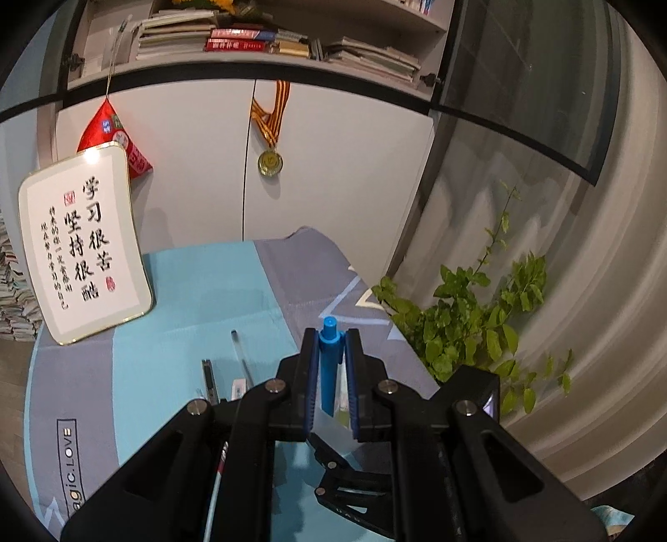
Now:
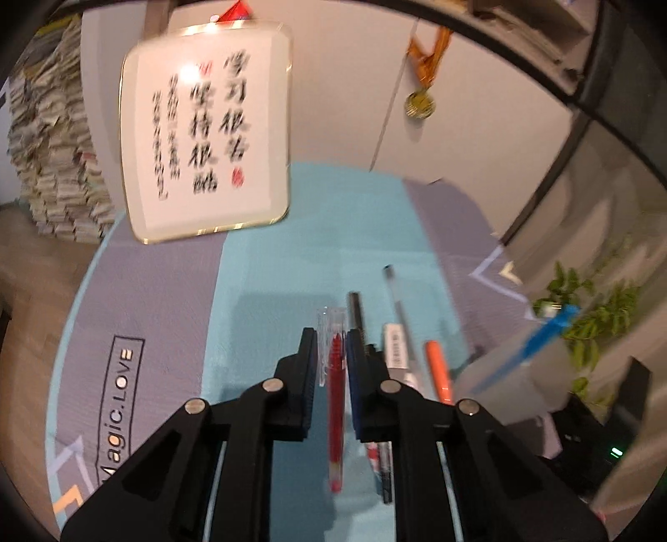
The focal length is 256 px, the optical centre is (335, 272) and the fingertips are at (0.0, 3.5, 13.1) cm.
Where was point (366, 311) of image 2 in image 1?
[216, 373]
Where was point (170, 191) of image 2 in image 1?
[68, 302]
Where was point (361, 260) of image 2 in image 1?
[214, 330]
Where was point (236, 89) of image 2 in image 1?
[94, 212]
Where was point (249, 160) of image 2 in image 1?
[114, 268]
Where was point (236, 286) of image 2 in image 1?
[125, 372]
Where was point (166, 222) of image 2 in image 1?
[71, 328]
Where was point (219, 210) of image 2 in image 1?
[104, 312]
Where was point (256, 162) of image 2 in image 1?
[120, 269]
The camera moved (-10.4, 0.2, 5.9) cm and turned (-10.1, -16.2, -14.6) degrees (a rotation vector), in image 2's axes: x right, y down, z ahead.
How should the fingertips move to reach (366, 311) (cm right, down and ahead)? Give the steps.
In image 1: (216, 373)
Lens distortion: too large to triangulate
Depth ≈ 24.1 cm
Right of the camera ≈ 3.0 cm
Down from the camera ≈ 3.8 cm
Offset = (right, down, depth) - fingertips = (3.0, 3.8, 24.1) - (0.0, 3.5, 13.1) = (3.0, 0.3, 11.0) cm
Between the fingers? no
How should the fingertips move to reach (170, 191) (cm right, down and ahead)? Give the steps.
In image 1: (68, 302)
Lens distortion: too large to triangulate
Depth ≈ 22.2 cm
Right of the camera ≈ -17.6 cm
Down from the camera ≈ -8.6 cm
Offset = (right, down, depth) - fingertips = (-17.6, -8.6, 22.2) - (0.0, 3.5, 13.1) = (-17.6, -12.1, 9.1) cm
Between the fingers? no
